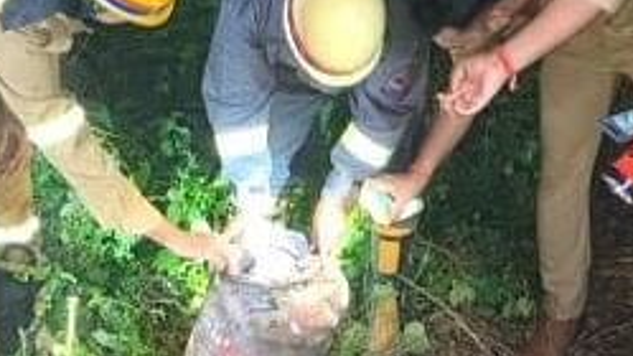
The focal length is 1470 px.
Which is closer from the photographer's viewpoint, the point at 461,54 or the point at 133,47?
the point at 461,54

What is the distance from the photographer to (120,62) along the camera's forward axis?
194 inches

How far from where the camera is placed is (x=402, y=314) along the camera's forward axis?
4.91 metres

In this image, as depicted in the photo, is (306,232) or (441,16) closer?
(441,16)

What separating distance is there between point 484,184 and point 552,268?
622mm

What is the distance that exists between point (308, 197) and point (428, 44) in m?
1.08

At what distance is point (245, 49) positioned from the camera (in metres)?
3.85

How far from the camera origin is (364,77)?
3785 mm

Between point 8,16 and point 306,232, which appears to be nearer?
point 8,16

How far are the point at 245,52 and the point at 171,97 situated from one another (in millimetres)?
1192

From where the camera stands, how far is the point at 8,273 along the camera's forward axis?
489 cm

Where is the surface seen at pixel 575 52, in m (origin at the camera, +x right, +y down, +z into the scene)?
(0.76, -0.37, 4.28)

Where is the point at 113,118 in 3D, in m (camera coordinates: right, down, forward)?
(-0.64, -0.19, 4.80)

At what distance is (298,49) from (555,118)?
3.55 feet

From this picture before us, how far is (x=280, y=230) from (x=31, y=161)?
990mm

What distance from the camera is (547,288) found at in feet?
15.6

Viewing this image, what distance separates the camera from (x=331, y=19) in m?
3.57

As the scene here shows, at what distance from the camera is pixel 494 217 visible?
17.2 ft

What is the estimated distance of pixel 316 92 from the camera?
4.20m

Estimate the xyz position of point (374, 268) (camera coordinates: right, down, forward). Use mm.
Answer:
(186, 286, 4700)

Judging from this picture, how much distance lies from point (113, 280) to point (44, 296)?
0.23m
